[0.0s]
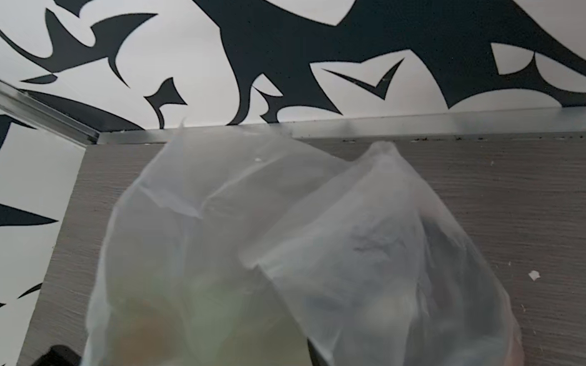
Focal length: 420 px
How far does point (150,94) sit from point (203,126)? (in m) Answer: 0.076 m
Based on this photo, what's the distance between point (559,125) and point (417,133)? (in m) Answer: 0.130 m
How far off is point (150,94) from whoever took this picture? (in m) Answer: 0.592 m
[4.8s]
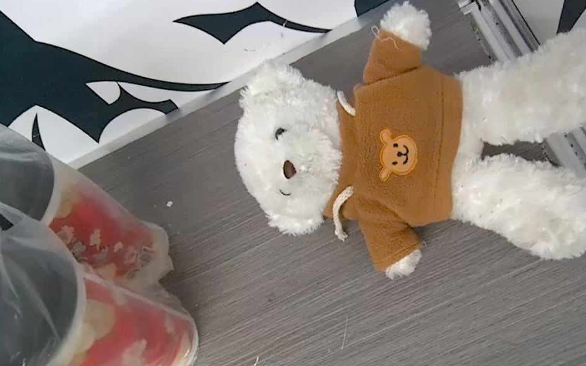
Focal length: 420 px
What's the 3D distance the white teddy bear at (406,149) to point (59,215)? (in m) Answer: 0.278 m
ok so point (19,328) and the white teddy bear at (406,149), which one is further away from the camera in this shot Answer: the white teddy bear at (406,149)
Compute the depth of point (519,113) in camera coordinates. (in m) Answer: 0.322 m
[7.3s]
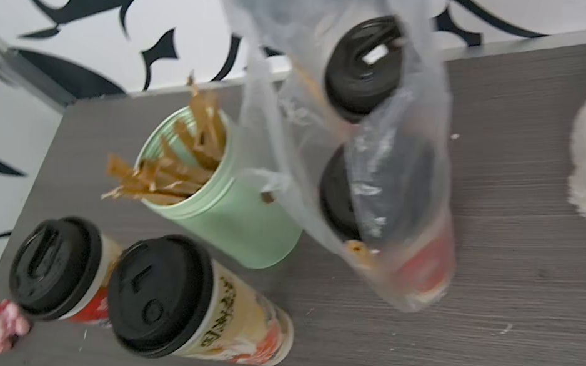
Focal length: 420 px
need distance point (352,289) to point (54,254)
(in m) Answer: 0.275 m
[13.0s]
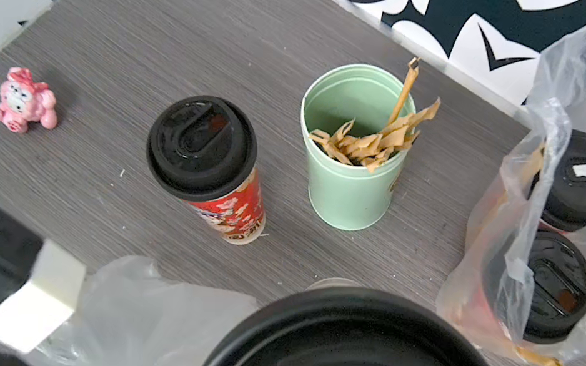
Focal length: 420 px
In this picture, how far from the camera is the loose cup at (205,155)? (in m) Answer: 0.360 m
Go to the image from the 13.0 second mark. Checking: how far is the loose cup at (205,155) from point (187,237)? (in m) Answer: 0.189 m
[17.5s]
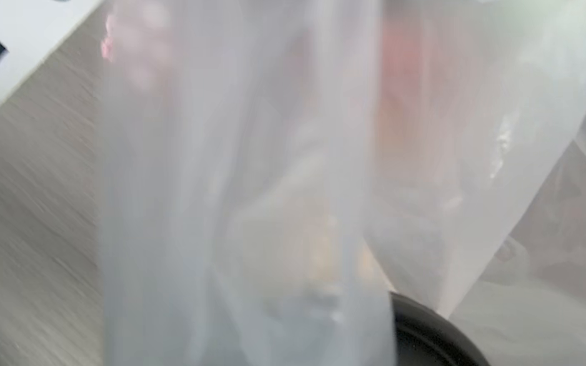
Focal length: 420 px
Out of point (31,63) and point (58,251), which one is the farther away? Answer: point (31,63)
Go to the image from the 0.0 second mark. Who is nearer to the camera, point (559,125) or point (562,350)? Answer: point (562,350)
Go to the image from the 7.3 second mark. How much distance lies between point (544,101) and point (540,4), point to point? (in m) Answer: 0.111 m
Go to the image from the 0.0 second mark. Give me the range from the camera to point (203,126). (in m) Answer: 0.629 m
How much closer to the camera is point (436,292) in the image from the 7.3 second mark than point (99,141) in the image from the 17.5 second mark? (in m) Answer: 0.102 m
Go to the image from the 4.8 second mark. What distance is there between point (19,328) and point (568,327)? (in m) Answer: 0.389 m
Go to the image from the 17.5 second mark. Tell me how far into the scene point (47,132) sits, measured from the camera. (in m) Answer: 0.499 m
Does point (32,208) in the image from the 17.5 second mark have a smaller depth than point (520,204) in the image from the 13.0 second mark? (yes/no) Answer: no
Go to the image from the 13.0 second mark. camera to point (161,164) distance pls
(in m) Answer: 0.358 m
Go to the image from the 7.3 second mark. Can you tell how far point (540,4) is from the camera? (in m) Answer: 0.471 m
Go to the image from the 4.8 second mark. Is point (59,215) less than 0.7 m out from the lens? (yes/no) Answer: yes
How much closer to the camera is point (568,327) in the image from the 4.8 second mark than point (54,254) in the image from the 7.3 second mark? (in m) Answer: 0.088 m
